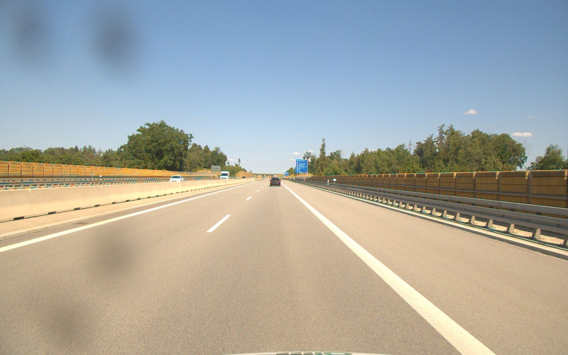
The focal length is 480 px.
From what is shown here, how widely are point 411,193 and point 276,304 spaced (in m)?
18.5

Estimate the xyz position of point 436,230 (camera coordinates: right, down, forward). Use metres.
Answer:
(4.46, 1.59, 14.42)

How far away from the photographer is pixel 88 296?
6034mm

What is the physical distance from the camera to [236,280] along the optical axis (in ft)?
23.1

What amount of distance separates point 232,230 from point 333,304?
808 cm

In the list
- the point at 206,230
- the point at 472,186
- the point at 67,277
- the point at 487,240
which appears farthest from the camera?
the point at 472,186

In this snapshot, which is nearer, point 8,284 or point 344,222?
point 8,284

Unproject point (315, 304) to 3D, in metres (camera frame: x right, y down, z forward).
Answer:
(0.33, 1.50, 5.79)

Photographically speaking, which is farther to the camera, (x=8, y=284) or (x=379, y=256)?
(x=379, y=256)

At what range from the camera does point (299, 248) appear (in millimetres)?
10355

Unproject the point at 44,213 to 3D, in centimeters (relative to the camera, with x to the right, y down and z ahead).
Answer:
(-768, 118, 1506)

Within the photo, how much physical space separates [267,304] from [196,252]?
13.1ft

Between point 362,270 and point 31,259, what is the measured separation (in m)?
5.86

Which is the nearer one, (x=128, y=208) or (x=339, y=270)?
(x=339, y=270)

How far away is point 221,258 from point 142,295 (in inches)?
113

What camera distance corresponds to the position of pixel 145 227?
1417cm

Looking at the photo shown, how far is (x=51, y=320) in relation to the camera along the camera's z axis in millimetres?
5013

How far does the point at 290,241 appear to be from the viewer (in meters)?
11.3

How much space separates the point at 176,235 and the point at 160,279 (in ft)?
16.9

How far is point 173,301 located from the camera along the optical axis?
5852 mm

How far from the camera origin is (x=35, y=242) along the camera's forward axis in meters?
10.8

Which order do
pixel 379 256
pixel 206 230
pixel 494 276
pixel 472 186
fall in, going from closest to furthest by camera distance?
1. pixel 494 276
2. pixel 379 256
3. pixel 206 230
4. pixel 472 186

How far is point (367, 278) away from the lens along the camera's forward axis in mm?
7459
